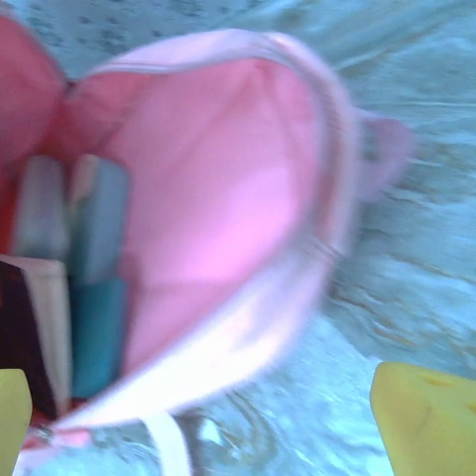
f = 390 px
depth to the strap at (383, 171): 28.3 cm.
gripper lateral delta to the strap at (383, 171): 13.7 cm to the right.
